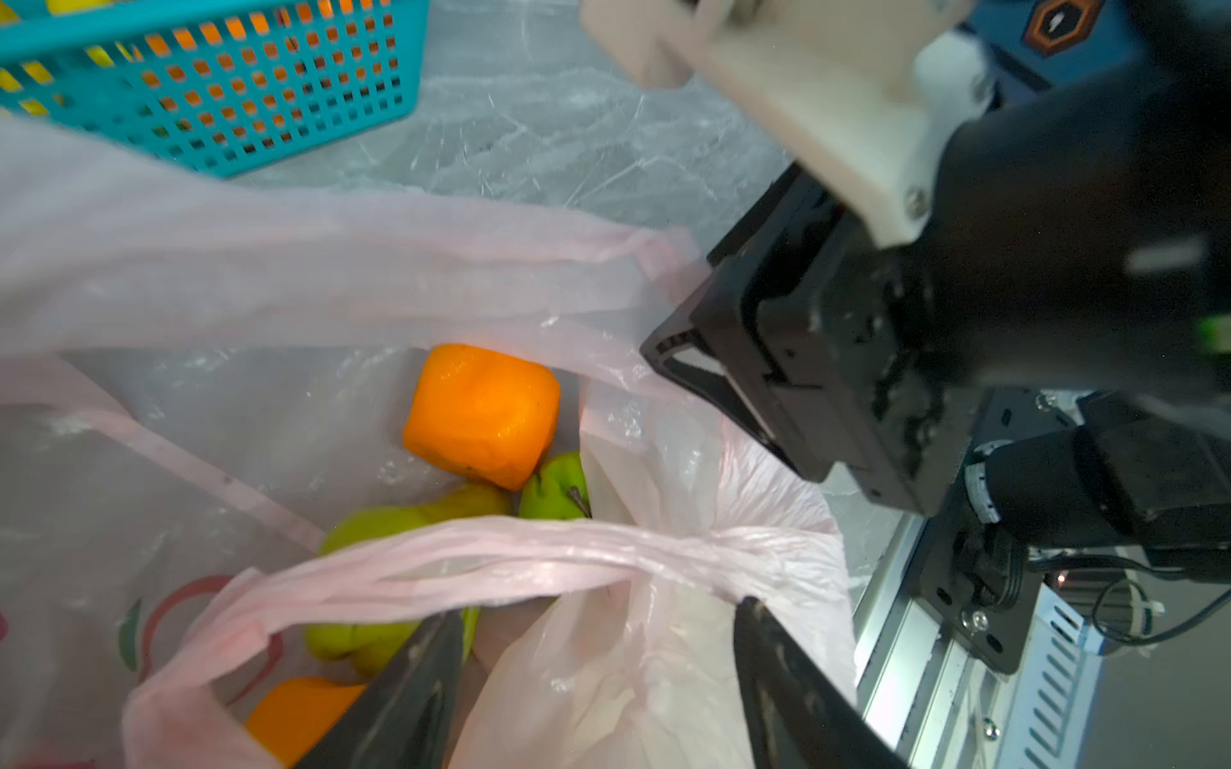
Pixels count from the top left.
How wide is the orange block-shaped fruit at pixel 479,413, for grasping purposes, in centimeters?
6

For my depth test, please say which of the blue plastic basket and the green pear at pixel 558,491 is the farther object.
blue plastic basket

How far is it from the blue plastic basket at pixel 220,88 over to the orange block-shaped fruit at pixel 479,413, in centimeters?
22

